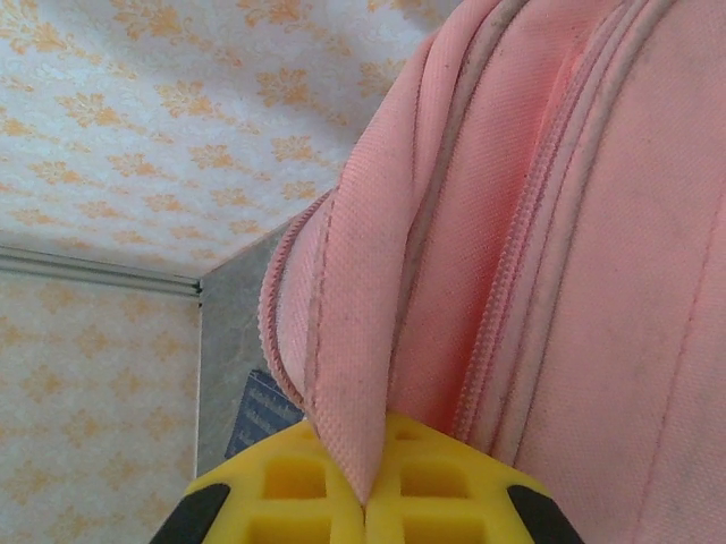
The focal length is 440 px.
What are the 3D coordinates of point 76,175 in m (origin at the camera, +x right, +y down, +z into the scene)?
(-0.346, -0.111, 0.521)

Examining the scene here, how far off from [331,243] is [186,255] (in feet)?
2.521

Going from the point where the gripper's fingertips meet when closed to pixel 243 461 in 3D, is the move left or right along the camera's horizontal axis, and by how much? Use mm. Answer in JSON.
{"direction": "left", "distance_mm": 20}

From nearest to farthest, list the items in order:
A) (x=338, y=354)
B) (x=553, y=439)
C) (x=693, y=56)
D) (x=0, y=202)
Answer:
1. (x=338, y=354)
2. (x=553, y=439)
3. (x=693, y=56)
4. (x=0, y=202)

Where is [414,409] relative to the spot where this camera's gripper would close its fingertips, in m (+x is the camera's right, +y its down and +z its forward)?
(0.010, -0.003, 0.007)

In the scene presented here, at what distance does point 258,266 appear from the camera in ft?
2.304

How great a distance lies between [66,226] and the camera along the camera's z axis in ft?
2.105

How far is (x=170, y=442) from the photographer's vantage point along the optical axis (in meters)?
0.806

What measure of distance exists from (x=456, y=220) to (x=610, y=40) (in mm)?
75

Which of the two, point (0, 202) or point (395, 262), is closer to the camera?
point (395, 262)

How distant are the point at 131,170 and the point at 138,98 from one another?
136 millimetres

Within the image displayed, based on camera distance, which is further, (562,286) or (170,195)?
(170,195)

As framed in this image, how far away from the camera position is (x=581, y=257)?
0.116 metres

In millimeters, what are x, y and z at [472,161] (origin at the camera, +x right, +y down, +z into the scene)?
(26, -27, 110)

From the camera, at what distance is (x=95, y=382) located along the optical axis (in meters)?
0.747

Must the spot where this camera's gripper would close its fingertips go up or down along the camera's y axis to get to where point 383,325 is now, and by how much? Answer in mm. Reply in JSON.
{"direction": "up", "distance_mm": 25}

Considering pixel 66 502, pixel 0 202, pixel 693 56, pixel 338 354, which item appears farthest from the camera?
pixel 66 502

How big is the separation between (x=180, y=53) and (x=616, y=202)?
0.369 metres

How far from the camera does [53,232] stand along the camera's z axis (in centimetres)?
66.2

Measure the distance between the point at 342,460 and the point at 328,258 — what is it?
0.104 ft

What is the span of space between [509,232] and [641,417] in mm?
58

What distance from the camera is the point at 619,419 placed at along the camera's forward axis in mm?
111

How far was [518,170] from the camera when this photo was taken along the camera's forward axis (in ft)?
0.387

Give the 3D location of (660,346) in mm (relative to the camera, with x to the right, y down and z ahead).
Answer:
(78, 21, 116)

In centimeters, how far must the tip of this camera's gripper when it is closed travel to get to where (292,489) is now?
2.4

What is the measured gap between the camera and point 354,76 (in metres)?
0.403

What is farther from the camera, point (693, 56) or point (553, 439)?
point (693, 56)
